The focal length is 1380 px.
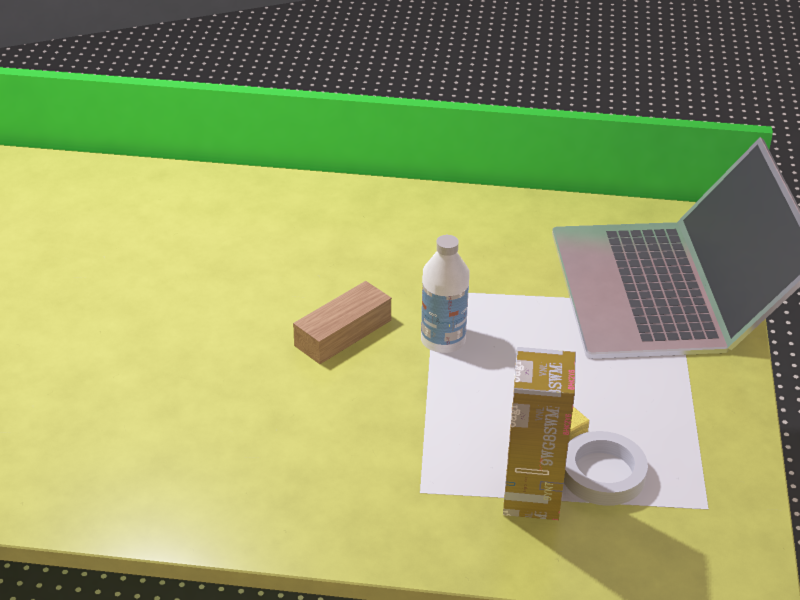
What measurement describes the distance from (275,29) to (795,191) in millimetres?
1608

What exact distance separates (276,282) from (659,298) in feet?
1.866

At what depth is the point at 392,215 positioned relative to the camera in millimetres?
2206

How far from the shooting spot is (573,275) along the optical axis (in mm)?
2071

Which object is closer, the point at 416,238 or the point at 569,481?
the point at 569,481

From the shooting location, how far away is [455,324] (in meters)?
1.920

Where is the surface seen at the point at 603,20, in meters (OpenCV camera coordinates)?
(0.622, -0.854, 4.216)

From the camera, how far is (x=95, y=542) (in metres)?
1.672

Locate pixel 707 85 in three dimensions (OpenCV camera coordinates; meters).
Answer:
(0.874, -0.609, 3.921)

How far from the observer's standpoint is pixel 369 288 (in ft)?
6.536

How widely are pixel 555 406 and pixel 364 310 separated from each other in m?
0.444

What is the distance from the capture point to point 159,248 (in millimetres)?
2130

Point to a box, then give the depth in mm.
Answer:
(539, 432), 1617 mm

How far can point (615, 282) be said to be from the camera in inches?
81.07

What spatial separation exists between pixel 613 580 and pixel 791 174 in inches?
85.97

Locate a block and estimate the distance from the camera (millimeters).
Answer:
(342, 322), 1932 millimeters

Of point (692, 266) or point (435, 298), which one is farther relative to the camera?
point (692, 266)

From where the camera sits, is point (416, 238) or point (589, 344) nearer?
point (589, 344)

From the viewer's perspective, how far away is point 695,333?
1969 mm
